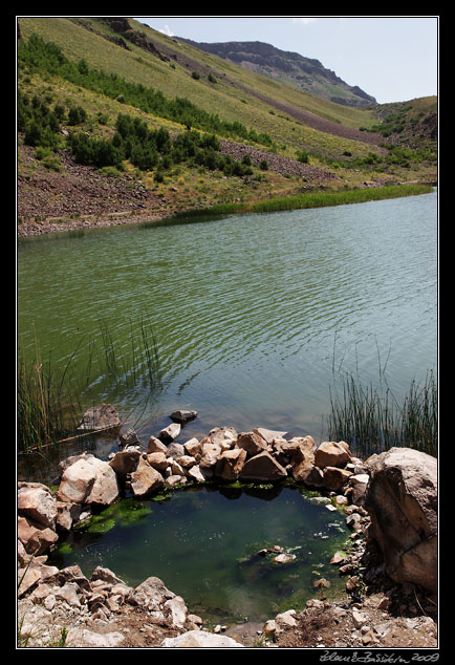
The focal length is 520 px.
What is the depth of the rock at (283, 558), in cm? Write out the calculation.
Edges: (274, 558), (295, 558)
Actual size ≈ 24.5 cm
Size in pixels = 295 − 274 = 21 px
Distance from the camera = focal length × actual size ÷ size in pixels = 520 × 24.5 ÷ 21 = 606.7 cm
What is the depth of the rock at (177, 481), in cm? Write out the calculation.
Edges: (165, 482), (187, 479)
Actual size ≈ 33.5 cm
Size in pixels = √((187 − 165)² + (482 − 479)²) = 22 px
Distance from the camera = focal length × actual size ÷ size in pixels = 520 × 33.5 ÷ 22 = 791.8 cm
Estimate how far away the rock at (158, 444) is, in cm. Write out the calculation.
Edges: (146, 448), (167, 448)
Actual size ≈ 32.7 cm
Size in pixels = 167 − 146 = 21 px
Distance from the camera = focal length × actual size ÷ size in pixels = 520 × 32.7 ÷ 21 = 809.7 cm
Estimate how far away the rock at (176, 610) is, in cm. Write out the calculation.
Edges: (175, 595), (175, 627)
Actual size ≈ 30.9 cm
Size in pixels = 627 − 595 = 32 px
Distance from the camera = focal length × actual size ÷ size in pixels = 520 × 30.9 ÷ 32 = 502.1 cm
